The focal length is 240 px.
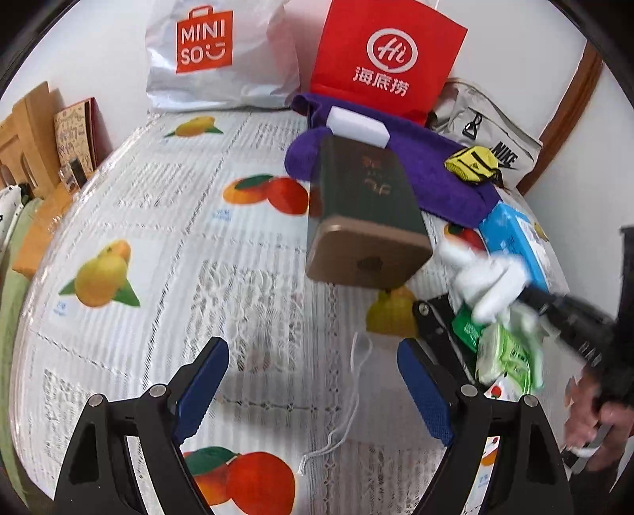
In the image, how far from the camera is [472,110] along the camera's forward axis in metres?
0.33

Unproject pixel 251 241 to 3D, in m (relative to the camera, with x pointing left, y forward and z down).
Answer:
(0.050, 0.192, -0.028)

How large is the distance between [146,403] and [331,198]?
146mm

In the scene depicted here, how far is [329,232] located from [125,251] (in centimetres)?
16.8

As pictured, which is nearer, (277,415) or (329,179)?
(277,415)

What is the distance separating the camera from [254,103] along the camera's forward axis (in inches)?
11.57

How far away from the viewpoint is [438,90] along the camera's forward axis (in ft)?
0.97

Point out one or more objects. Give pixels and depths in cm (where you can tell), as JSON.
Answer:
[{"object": "green tissue pack", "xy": [502, 357], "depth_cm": 14.7}, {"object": "counter", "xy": [119, 221], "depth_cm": 17.0}, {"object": "white glove", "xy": [488, 281], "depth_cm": 16.3}, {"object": "loose white string", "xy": [354, 399]}, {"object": "purple towel", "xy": [440, 174], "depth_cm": 33.3}, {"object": "dark green box", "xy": [363, 206], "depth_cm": 14.9}]

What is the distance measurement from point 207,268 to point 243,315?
4.7cm

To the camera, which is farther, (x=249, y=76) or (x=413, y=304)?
(x=249, y=76)

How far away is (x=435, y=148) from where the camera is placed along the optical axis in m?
0.38

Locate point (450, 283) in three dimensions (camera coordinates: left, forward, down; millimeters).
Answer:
(-140, 221, 8)

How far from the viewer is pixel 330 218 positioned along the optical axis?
140 mm

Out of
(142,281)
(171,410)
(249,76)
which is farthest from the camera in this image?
(249,76)

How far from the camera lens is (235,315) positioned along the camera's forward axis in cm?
15.7

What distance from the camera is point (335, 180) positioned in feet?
0.52

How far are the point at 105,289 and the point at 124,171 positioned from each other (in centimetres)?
15.9

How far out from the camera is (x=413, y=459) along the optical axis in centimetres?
12.9
